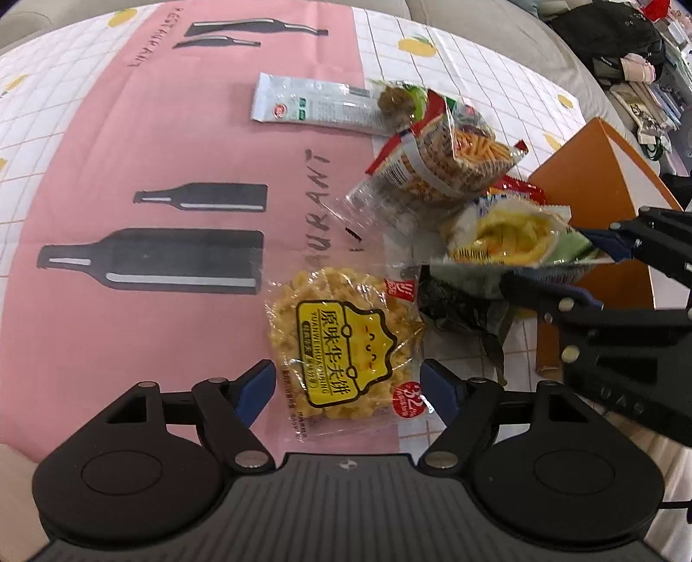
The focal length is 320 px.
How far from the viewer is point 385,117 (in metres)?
0.250

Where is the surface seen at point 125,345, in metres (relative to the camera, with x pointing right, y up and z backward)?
(-0.134, -0.034, -0.159)

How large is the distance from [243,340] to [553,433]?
0.534 feet

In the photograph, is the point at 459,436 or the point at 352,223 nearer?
the point at 459,436

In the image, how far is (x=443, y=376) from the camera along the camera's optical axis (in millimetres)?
113

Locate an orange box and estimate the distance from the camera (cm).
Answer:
[606,182], 18.2 cm

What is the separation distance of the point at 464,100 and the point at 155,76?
0.335 meters

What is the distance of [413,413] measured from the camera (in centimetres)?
15.0

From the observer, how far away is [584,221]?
0.203 m

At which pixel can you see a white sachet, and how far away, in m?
(312, 104), 0.236 m

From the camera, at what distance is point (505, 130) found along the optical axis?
1.034ft

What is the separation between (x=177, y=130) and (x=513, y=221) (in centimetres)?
24.9

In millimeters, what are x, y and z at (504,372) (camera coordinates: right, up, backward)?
(118, -63, -217)

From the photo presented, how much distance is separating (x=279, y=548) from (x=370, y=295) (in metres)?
0.144

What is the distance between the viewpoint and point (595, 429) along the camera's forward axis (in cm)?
5.7

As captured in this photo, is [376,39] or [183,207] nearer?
[183,207]

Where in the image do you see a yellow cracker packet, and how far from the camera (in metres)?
(346, 350), 0.164 metres

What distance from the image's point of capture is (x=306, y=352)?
0.522ft

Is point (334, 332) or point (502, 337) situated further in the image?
point (502, 337)

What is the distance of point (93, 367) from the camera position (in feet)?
0.489
